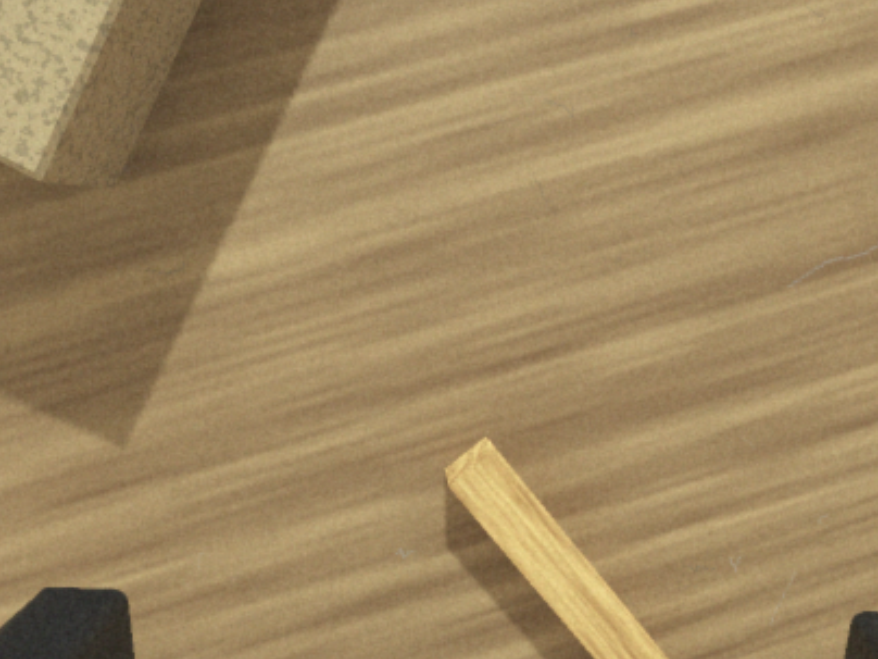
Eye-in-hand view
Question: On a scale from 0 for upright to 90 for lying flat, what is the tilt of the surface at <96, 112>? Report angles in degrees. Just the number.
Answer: 0

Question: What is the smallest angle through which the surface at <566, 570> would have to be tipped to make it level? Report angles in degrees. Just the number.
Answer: 0

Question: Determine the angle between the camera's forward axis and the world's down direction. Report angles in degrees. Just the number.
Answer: 9

